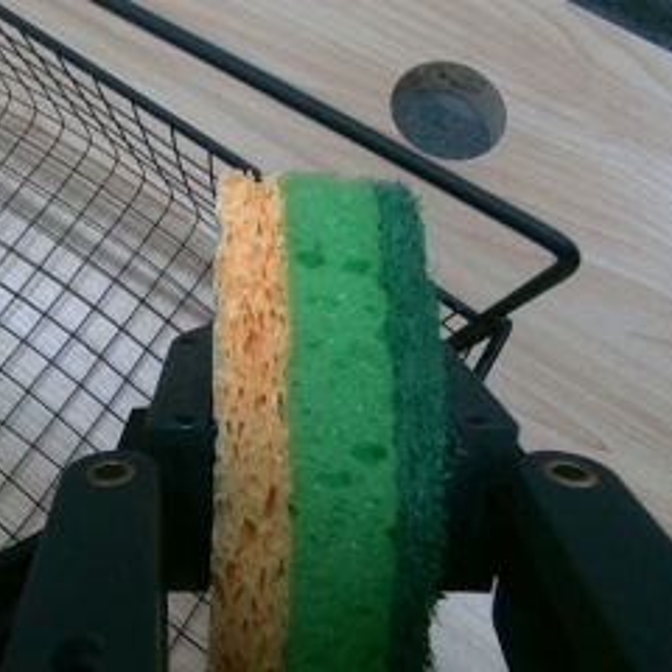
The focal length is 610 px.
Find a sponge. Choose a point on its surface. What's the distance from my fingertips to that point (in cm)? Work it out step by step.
Where the fingertips would meet: pixel (301, 371), depth ≈ 11.2 cm
Sponge: pixel (326, 323), depth ≈ 7.3 cm
Ahead = object depth − fingertip depth = 7.3 − 11.2 = -3.9 cm
Right of the fingertips ≈ 0.0 cm
Down from the fingertips ≈ -0.8 cm
Total distance = √(ahead² + right² + down²) = √((-3.9)² + 0.0² + (-0.8)²) = 4.0 cm
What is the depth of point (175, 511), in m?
0.077
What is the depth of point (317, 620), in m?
0.066
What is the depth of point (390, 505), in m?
0.067
